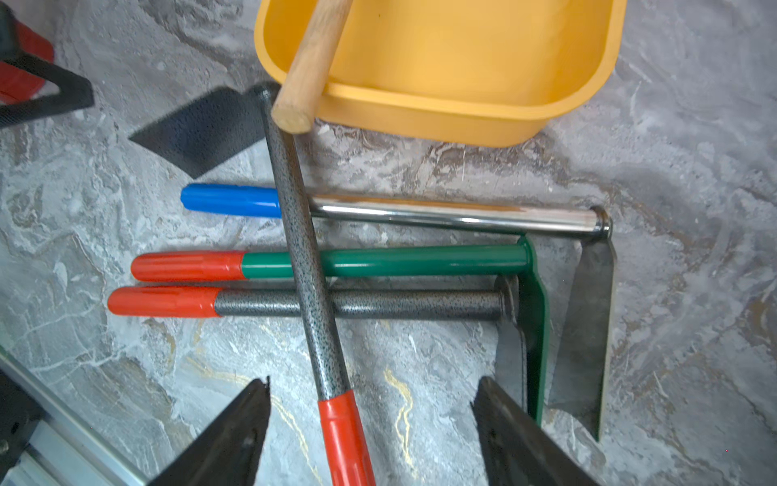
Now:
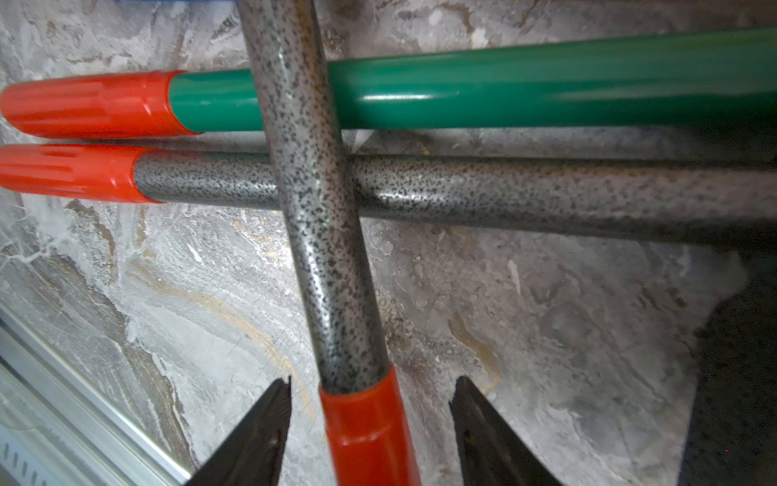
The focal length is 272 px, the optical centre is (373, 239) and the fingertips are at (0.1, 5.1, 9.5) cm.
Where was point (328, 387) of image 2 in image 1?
[323, 396]
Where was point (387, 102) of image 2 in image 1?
[347, 267]
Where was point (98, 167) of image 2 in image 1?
[193, 299]
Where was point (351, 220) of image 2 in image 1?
[331, 320]
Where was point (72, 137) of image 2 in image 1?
[170, 282]
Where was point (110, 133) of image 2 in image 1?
[199, 279]
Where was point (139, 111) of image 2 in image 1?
[222, 270]
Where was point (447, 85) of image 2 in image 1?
[373, 261]
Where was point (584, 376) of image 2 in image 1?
[452, 395]
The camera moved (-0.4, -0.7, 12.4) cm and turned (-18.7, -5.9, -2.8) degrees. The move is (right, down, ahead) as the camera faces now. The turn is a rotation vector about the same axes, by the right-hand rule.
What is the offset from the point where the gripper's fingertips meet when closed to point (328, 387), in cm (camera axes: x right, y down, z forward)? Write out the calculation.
Match in image 1: (323, 396)
Lens distortion: small, but non-square pixels can throw off triangulation
Estimated depth ≈ 7.9 cm
Right of the camera ≈ -1.3 cm
Down from the camera ≈ 4.0 cm
From the fingertips = (right, down, depth) − fingertips = (-1.3, 4.0, 7.9) − (0.1, 5.1, 9.5) = (-1.4, -1.1, -1.6) cm
Between the fingers? maybe
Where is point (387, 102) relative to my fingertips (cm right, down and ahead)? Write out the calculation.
Match in image 1: (347, 267)
Lens distortion: small, but non-square pixels can throw off triangulation
Estimated depth ≈ 9.2 cm
Right of the camera ≈ 0.5 cm
Down from the camera ≈ -4.3 cm
From the fingertips = (right, down, depth) − fingertips = (0.5, -4.3, 9.2) − (0.1, 5.1, 9.5) = (0.4, -9.4, -0.3) cm
Between the fingers? no
